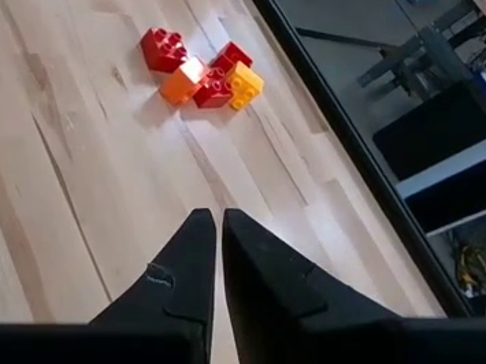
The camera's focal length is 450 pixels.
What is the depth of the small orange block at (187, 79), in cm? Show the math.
True size ≈ 4.2 cm
Edge pixels: (167, 100), (203, 64)
Apparent size = sqrt((203 - 167)^2 + (100 - 64)^2) = 51 px
Distance = focal length * true size / apparent size = 450 * 4.2 / 51 = 37.1 cm
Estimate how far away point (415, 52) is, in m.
2.923
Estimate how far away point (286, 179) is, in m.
0.422
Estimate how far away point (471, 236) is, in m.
2.720
